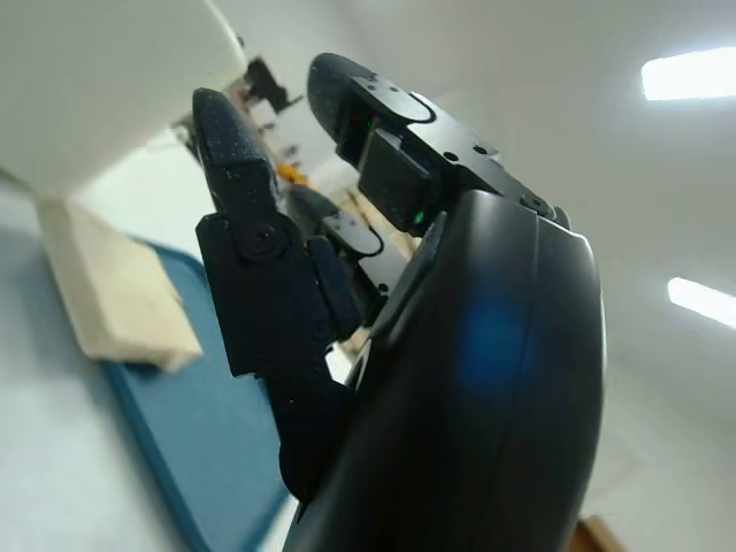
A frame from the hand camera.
The camera sees the surface at (733, 206) at a depth of 80.7 in.
The Euclidean distance from the bread at (114, 294) to the surface at (269, 284) measures 6.2 in.
The camera is separated from the surface at (97, 442) by 6.4 in.
The 3D distance between the surface at (733, 206) and the surface at (169, 343) comes to 121.6 in.
The camera is separated from the surface at (689, 205) by 88.6 in.
Of the surface at (592, 32) and the surface at (169, 343), the one with the larger depth is the surface at (592, 32).
Measured from the camera, the bread at (114, 294) is 7.2 in away.
